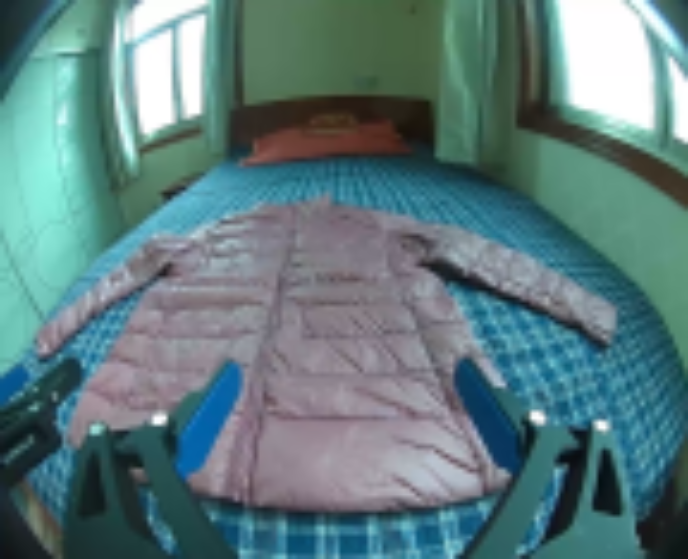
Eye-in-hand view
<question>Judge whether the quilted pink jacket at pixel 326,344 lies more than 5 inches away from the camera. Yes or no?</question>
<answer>Yes</answer>
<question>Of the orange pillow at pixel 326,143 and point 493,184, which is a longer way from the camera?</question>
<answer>orange pillow at pixel 326,143</answer>
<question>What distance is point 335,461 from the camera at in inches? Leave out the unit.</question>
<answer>7.3</answer>
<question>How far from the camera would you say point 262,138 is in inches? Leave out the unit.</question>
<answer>60.1</answer>
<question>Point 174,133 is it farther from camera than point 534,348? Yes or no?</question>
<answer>Yes</answer>
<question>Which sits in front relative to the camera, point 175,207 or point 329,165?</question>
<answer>point 175,207</answer>
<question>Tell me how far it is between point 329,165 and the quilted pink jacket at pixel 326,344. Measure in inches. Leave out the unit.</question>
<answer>40.3</answer>
